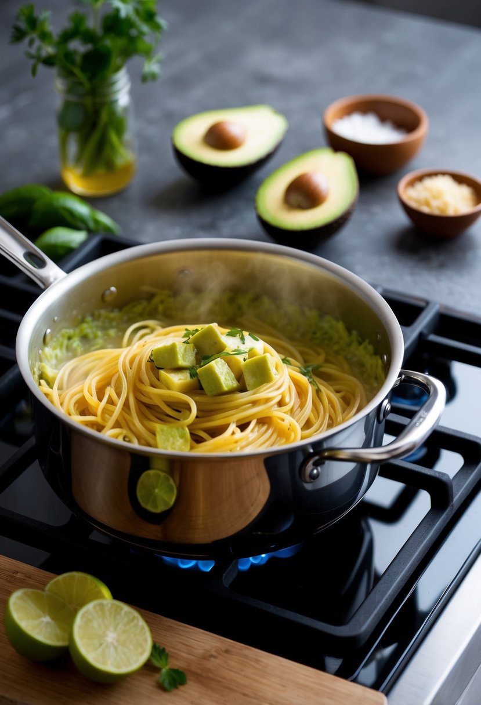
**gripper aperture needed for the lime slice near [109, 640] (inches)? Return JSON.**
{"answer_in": 2.0}

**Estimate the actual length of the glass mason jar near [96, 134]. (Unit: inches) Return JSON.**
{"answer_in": 4.1}

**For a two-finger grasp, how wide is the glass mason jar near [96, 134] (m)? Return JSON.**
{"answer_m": 0.070}

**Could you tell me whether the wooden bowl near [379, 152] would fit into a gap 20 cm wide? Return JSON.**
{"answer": true}

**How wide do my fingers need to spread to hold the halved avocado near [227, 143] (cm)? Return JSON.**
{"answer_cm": 6.9}

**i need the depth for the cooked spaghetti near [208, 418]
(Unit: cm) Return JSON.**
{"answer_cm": 85.6}

